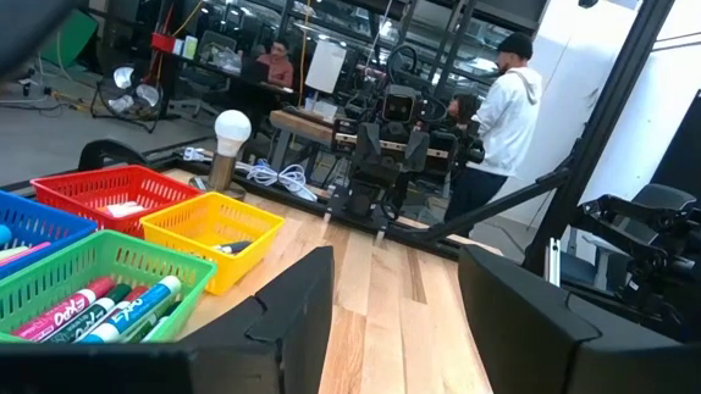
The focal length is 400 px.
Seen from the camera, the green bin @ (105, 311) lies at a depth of 13.0 in.
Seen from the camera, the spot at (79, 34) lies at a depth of 178.4 in.
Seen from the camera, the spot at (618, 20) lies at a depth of 151.9 in.
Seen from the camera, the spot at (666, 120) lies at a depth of 123.5 in.
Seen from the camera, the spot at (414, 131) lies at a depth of 23.7 in.
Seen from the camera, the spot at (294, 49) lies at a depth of 168.6 in.
